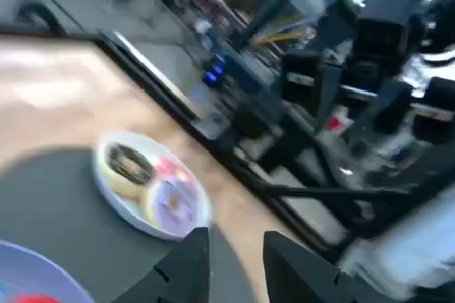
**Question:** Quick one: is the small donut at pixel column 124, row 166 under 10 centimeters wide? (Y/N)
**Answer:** Y

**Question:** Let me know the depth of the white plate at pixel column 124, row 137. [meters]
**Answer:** Somewhere near 0.479 meters.

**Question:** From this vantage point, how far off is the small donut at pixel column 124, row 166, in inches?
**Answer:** Its depth is about 17.0 inches.

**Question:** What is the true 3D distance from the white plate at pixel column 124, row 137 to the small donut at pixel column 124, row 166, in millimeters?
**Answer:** ~65 millimeters

